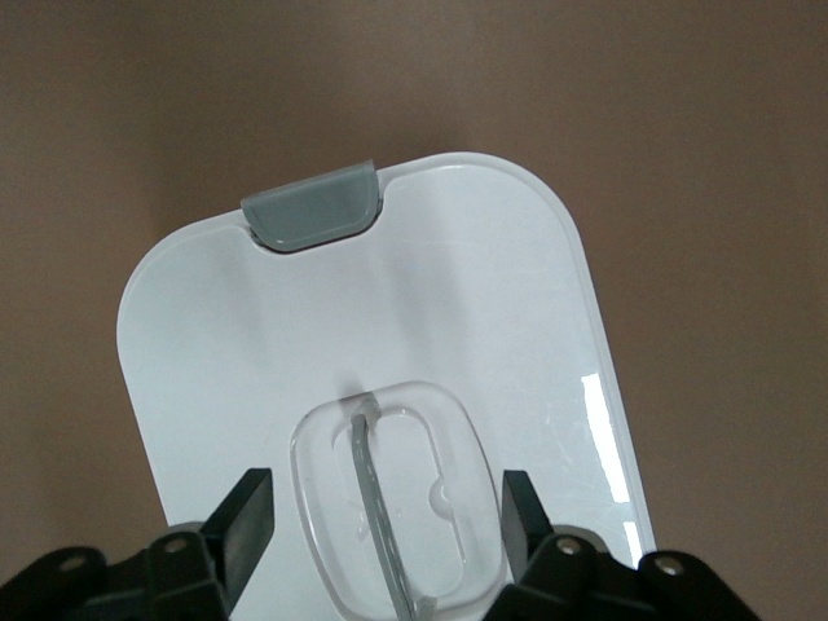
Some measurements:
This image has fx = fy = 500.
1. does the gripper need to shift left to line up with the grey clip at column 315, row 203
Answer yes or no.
Yes.
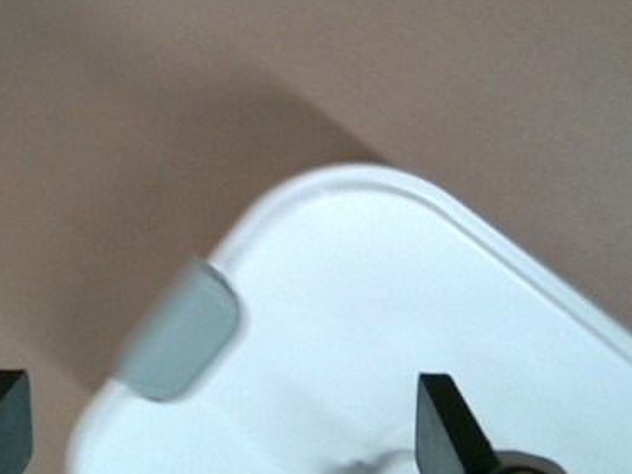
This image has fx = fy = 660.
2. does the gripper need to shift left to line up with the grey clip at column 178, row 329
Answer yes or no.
Yes.
